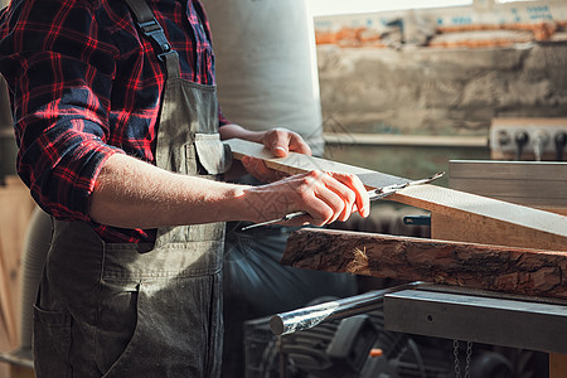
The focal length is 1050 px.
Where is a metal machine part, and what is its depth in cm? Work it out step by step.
Pixel: (330, 310)
Endpoints: (270, 328), (422, 284)
Size in the image = √((422 - 270)² + (328 - 284)²) = 158 px
True size ≈ 19.7 cm
Distance from the camera = focal length × true size / size in the image = 1050 × 19.7 / 158 = 130.9 cm
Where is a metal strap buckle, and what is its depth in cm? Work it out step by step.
Pixel: (156, 35)
Endpoints: (146, 22), (166, 52)
Size in the image = √((166 - 146)² + (52 - 22)²) = 36 px
True size ≈ 4.9 cm
Distance from the camera = focal length × true size / size in the image = 1050 × 4.9 / 36 = 142.9 cm
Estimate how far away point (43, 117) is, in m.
1.281
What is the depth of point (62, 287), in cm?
145.9
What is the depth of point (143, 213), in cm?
127.8
